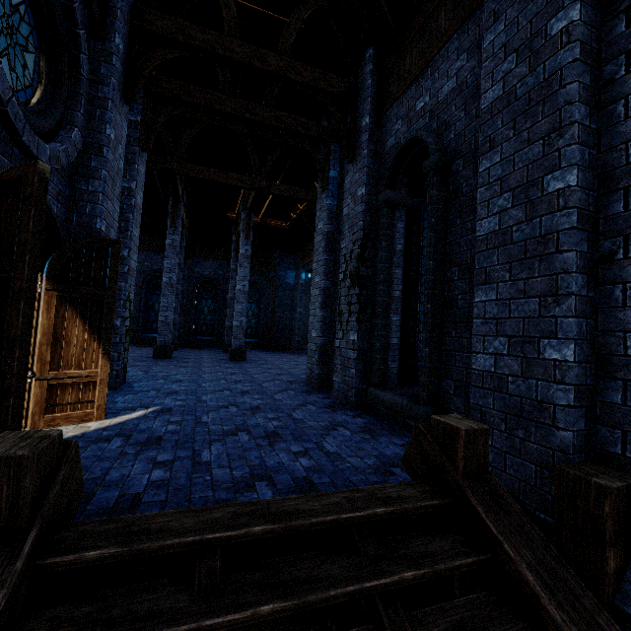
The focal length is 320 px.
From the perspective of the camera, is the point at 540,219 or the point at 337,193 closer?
the point at 540,219

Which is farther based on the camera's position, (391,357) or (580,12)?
(391,357)

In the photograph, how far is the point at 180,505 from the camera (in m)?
2.56

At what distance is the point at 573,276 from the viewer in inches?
104

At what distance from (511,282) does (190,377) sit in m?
8.16

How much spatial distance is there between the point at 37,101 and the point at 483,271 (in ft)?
18.9

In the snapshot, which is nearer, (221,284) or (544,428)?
(544,428)

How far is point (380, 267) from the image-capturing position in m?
5.56

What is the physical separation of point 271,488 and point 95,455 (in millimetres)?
2034

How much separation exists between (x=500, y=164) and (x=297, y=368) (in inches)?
404

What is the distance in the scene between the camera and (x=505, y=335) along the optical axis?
3152 millimetres

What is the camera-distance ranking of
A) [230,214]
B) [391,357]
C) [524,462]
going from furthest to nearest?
[230,214]
[391,357]
[524,462]

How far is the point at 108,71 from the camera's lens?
16.1 ft

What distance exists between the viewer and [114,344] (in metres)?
6.63

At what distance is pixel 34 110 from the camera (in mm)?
3750

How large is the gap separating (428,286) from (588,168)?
2.00 m

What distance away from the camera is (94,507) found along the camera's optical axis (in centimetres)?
246

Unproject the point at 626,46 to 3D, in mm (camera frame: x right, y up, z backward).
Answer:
(2588, 2235, -2625)

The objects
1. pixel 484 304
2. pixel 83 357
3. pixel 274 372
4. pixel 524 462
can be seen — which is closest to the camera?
pixel 524 462

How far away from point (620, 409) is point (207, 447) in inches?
159

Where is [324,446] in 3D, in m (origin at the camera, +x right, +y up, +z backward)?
(0.12, -1.70, -4.09)

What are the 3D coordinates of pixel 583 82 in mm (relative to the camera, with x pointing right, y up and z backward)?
(2333, 2032, -2750)

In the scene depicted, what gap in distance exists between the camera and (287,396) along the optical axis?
7.00 m
